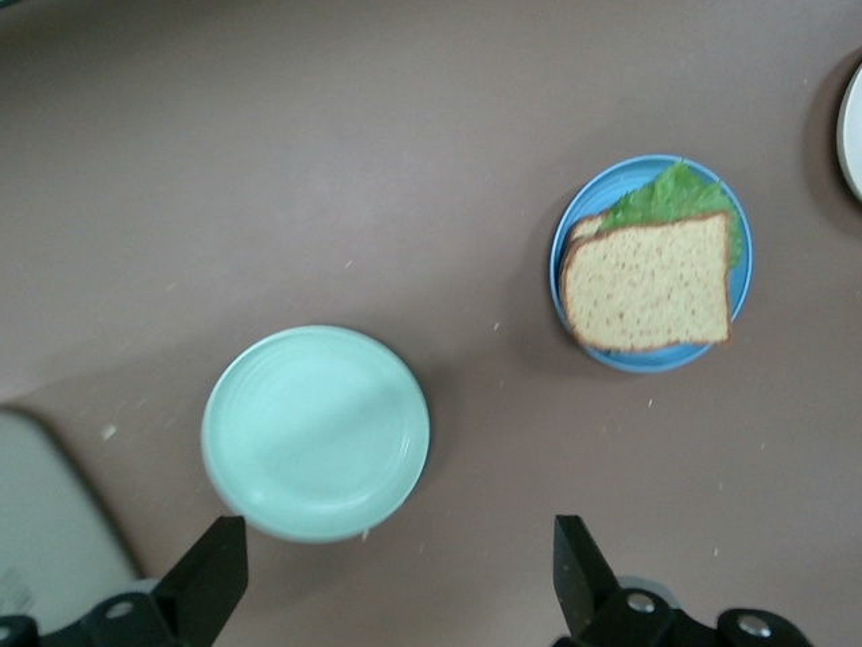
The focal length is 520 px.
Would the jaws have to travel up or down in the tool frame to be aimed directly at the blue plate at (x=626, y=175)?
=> Up
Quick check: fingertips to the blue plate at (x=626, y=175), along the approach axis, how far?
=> Approximately 33.5 centimetres
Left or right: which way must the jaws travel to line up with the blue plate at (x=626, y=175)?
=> Right
